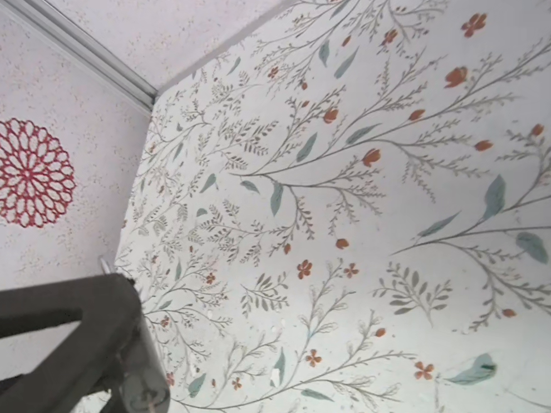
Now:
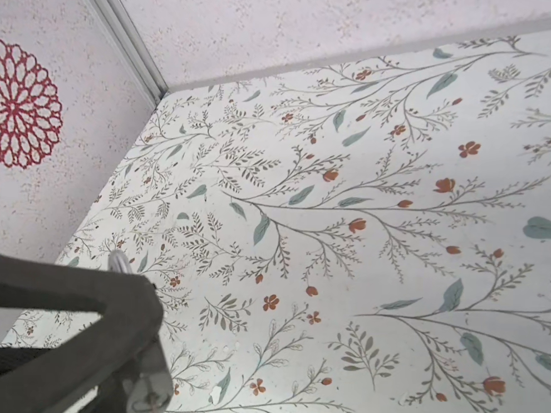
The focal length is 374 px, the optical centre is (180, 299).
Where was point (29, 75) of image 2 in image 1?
[31, 139]
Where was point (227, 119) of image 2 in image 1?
[217, 99]
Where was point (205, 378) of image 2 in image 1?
[262, 364]
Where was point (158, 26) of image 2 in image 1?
[128, 39]
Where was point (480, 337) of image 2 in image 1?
[538, 232]
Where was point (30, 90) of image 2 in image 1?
[37, 152]
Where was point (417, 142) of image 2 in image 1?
[414, 41]
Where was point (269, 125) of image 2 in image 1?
[258, 88]
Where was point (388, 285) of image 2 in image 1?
[420, 209]
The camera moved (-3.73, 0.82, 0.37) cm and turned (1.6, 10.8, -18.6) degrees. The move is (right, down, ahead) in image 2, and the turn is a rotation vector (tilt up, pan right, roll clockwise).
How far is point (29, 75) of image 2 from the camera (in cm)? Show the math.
Same point in image 1: (31, 139)
Lens distortion: small, but non-square pixels can throw off triangulation
Depth ≈ 60.2 cm
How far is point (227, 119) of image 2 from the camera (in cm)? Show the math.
Same point in image 1: (217, 99)
Lens distortion: small, but non-square pixels can throw off triangulation
Depth ≈ 55.3 cm
